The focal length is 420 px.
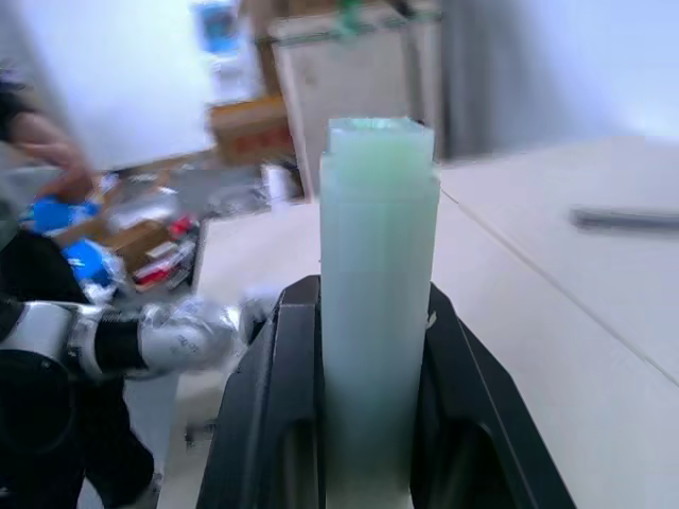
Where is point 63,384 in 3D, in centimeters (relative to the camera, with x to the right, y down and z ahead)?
(-21.7, 10.5, 33.2)

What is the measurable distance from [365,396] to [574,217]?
0.57 meters

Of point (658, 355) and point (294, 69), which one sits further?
point (294, 69)

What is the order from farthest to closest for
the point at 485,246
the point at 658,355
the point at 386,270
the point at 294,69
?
the point at 294,69
the point at 485,246
the point at 658,355
the point at 386,270

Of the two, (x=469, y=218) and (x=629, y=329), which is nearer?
(x=629, y=329)

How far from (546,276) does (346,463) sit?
445 mm

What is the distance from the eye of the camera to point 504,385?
6.2 cm

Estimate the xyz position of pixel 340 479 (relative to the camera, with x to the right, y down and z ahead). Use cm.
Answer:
(0.1, 3.6, 6.7)

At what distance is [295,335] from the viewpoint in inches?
2.62

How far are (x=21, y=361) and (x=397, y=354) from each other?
1.162ft

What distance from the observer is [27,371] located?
0.31 meters

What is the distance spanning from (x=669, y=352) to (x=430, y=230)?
38.9cm

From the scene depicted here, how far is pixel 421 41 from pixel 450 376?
1.06m

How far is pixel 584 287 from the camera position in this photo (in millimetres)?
421

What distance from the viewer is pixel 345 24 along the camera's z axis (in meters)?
0.93

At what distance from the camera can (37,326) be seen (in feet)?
1.07

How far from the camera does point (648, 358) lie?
335 millimetres

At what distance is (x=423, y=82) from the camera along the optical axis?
102.0cm

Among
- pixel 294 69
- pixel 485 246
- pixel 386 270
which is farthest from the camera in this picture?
pixel 294 69

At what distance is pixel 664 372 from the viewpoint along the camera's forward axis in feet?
1.06

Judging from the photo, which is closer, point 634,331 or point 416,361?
point 416,361

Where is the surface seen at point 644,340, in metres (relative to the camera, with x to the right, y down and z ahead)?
(0.265, 0.074, 0.352)

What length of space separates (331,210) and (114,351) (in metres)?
0.34
